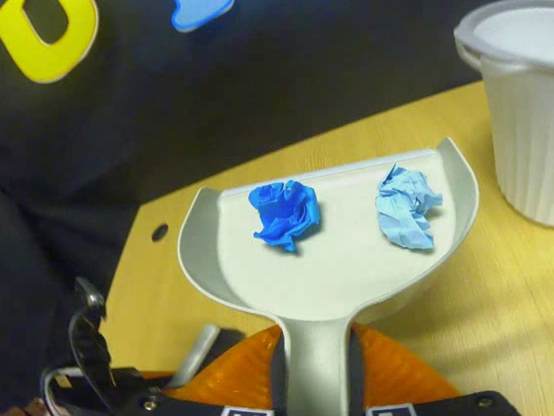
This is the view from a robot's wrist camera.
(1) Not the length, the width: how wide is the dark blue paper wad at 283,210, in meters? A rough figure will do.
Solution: About 0.04 m across.
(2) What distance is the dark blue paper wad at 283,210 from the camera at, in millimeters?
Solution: The camera is 204 mm from the dark blue paper wad at 283,210.
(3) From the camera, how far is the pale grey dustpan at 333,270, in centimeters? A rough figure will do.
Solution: It's roughly 19 cm from the lens.
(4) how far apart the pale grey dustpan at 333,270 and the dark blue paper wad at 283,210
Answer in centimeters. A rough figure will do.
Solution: 5 cm
